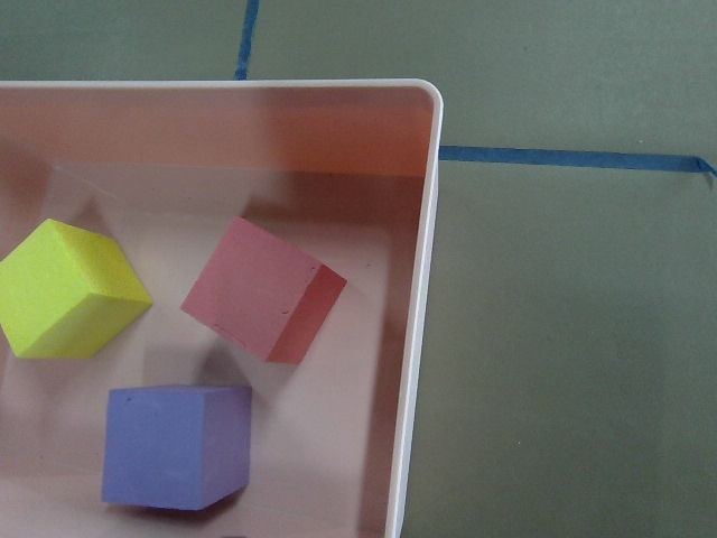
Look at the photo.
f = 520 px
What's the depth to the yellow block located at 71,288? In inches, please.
That's 12.3 in.
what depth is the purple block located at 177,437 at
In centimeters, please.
Estimated at 28.0 cm.
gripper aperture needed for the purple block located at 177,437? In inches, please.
Around 3.2 in, I'd say.
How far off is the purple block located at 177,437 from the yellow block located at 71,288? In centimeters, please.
Around 11.4 cm, point to point.
